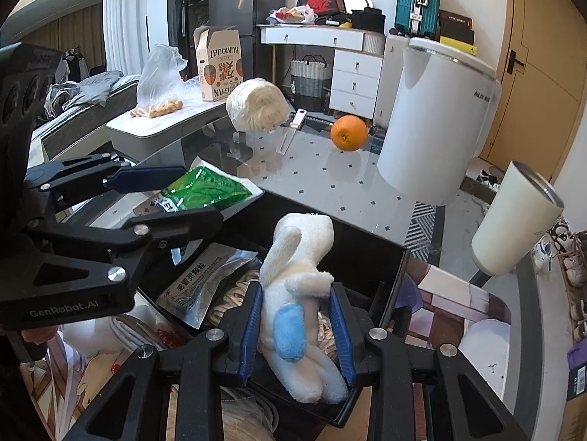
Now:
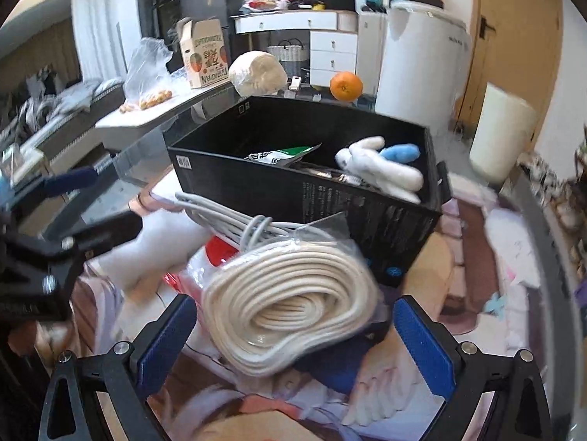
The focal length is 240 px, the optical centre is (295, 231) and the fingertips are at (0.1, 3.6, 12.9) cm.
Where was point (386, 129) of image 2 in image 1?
[351, 245]
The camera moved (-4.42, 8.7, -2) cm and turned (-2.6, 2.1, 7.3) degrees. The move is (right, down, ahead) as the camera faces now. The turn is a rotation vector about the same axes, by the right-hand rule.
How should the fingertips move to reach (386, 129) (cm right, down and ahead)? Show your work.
In image 1: (351, 245)
Lens distortion: too large to triangulate
Estimated depth ~ 18.9 cm
Right of the camera ~ 8.2 cm
Down from the camera ~ -9.1 cm
From the fingertips = (right, down, depth) - fingertips = (8.2, -9.1, 18.9) - (0.1, 3.6, 12.9) = (8.1, -12.7, 6.0) cm
Is that point where the fingertips would close? no
